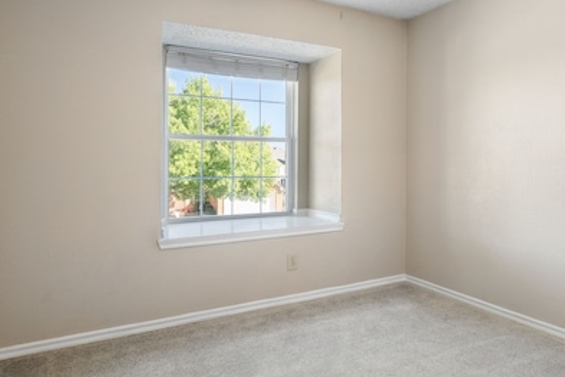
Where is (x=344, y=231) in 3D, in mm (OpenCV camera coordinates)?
(529, 354, 3648)

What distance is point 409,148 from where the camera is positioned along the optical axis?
3809mm

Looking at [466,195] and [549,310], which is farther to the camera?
[466,195]

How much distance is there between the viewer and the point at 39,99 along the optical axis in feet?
9.00

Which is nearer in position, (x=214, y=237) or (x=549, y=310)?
(x=549, y=310)

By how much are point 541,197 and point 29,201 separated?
305 cm

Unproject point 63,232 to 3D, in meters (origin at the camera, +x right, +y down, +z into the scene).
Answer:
(-1.24, 0.25, 2.83)

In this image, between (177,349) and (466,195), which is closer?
(177,349)

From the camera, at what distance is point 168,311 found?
3092mm

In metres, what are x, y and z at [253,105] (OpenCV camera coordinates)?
(-0.24, -0.73, 3.95)

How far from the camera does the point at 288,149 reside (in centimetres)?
411

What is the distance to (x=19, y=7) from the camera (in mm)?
2686

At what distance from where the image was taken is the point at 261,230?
3.37 meters

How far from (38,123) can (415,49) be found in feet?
9.22

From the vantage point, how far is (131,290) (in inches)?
118

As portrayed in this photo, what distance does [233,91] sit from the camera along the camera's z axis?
12.7 ft

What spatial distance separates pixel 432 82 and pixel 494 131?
0.76m

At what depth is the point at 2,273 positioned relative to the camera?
272 centimetres

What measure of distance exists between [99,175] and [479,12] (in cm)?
280

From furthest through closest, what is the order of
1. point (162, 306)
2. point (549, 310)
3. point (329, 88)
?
1. point (329, 88)
2. point (162, 306)
3. point (549, 310)

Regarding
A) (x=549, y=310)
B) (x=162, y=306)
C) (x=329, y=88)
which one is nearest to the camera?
(x=549, y=310)

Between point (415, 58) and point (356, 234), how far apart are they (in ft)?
5.29

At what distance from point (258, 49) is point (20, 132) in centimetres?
172
